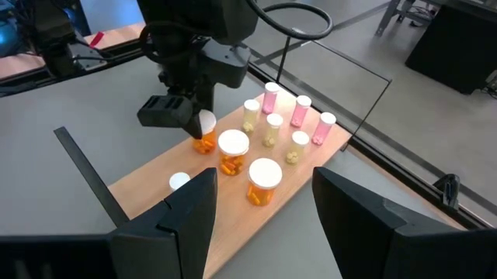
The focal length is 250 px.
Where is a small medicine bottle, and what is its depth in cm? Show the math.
Pixel: (265, 170)
Opposite edges: (249, 181), (279, 183)
Size in the image = sqrt((279 - 249)^2 + (183 - 181)^2) = 30 px
Actual size: about 3.8 cm
Depth = focal length * actual size / size in the image = 250 * 3.8 / 30 = 31.7 cm
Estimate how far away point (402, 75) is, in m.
2.25
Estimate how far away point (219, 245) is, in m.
0.33
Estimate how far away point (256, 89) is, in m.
0.62
